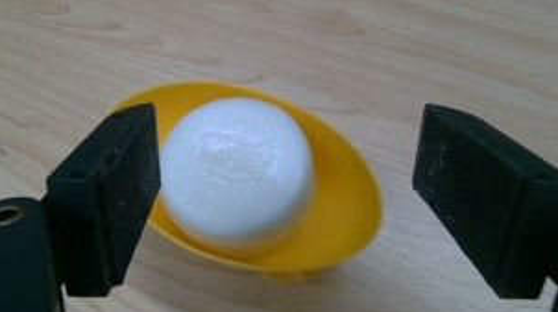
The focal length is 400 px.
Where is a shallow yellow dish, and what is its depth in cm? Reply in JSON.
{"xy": [340, 226], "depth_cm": 16.4}
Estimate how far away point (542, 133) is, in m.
0.23
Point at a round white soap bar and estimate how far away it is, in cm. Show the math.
Position in the image: (237, 170)
Opposite edges: (237, 98), (237, 253)
Span in the image = 253 - 98 = 155 px
Actual span ≈ 6.5 cm
Distance from the camera = focal length * actual span / span in the image = 400 * 6.5 / 155 = 16.8 cm
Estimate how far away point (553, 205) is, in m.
0.07
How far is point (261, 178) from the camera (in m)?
0.16
